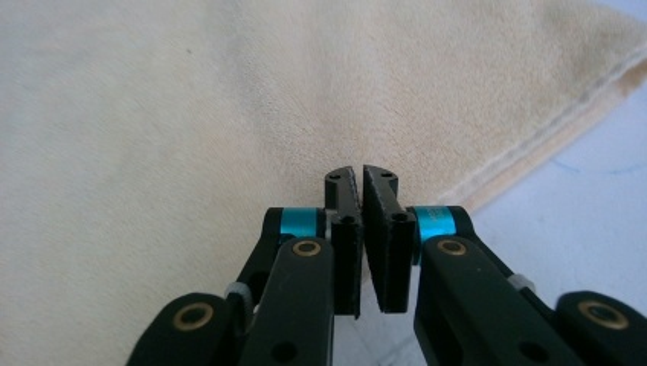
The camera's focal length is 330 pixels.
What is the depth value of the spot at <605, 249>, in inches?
I'd estimate 4.9 inches.

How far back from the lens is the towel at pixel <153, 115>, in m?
I'd estimate 0.157 metres.

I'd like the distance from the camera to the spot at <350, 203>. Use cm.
The camera is 8.8 centimetres from the spot at <350, 203>.

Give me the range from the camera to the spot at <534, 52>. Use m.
About 0.166 metres from the camera.

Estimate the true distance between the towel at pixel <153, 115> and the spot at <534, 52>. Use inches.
7.5 inches

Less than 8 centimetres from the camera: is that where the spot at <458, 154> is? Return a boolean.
False

